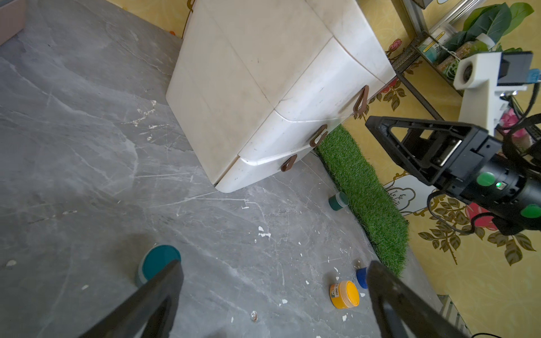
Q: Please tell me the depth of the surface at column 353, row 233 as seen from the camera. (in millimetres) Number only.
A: 454
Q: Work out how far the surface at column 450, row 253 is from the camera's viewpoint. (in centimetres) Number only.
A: 62.2
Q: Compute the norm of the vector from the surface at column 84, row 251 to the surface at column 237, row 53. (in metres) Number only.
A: 0.228
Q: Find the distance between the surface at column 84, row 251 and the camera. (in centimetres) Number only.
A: 16.7
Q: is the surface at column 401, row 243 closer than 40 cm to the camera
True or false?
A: False
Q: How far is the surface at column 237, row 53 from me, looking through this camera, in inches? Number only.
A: 8.0
